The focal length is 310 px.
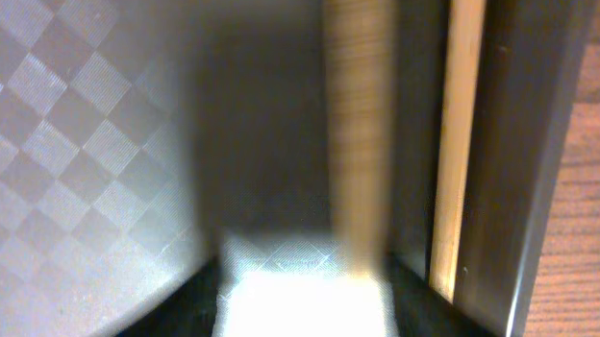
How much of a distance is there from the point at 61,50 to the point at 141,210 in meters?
0.050

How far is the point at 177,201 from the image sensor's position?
0.311ft

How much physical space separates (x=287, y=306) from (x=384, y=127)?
6.6 cm

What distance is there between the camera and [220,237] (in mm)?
98

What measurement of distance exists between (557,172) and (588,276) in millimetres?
41

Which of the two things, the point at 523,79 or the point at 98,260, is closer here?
the point at 523,79

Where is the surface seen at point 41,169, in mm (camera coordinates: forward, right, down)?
(93, -78, 0)

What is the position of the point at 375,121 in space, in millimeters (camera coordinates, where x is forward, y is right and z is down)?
(89, 21, -13)

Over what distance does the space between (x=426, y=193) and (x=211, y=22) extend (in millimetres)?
78

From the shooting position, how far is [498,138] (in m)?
0.083

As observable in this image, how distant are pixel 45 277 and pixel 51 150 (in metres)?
0.044

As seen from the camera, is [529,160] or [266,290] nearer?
[529,160]

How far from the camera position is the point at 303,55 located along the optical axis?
8.4 centimetres

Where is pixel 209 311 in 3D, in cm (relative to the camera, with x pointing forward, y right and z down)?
(8.2, -2.4, 3.8)

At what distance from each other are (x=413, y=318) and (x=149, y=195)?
3.10 inches

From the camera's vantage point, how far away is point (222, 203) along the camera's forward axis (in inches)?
3.74

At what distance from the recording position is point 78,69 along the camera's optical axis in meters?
0.085

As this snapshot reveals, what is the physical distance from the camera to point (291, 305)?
4.09 inches

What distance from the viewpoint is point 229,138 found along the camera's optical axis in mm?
90

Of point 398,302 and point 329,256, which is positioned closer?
point 398,302

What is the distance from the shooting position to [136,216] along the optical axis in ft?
0.316
